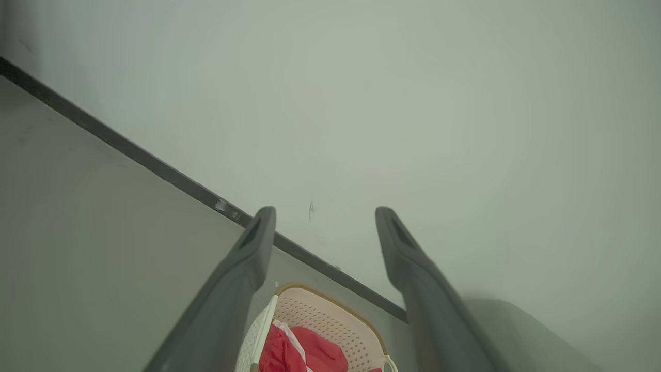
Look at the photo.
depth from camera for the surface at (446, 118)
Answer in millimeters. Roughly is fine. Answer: 505 millimetres
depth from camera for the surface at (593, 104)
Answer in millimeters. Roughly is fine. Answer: 456 millimetres
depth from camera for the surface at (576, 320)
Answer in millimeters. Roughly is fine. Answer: 786 millimetres
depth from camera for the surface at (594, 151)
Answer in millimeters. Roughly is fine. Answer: 501 millimetres
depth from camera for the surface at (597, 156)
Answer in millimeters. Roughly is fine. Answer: 506 millimetres
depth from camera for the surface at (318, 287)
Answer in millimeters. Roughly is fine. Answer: 735 millimetres
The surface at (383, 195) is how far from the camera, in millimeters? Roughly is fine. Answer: 618 millimetres
